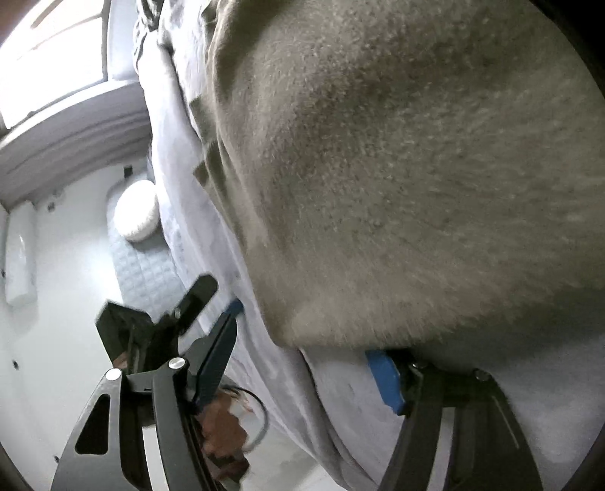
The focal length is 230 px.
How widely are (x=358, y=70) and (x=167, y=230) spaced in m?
1.141

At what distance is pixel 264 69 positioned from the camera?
0.085m

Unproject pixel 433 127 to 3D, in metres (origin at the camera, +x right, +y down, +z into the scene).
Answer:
(0.036, -0.034, 0.046)

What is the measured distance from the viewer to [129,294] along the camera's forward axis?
1.082m

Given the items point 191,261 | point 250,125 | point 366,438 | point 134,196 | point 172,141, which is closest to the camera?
point 250,125

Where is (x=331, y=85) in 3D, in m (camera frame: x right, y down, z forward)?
(0.012, -0.058, 0.063)

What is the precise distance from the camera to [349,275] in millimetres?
100

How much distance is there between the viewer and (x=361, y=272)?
0.093m

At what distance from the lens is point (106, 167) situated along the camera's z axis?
142.2 cm

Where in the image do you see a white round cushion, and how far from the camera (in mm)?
(136, 211), 1075 mm

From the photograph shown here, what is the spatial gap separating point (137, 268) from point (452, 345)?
1438mm

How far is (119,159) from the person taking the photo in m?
1.475

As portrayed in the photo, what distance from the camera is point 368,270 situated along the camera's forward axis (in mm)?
90

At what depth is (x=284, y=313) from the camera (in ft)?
0.542

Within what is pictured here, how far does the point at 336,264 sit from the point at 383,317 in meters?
0.033

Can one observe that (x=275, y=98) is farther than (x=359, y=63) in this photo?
Yes

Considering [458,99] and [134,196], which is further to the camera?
[134,196]

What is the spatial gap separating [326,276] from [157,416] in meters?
0.095
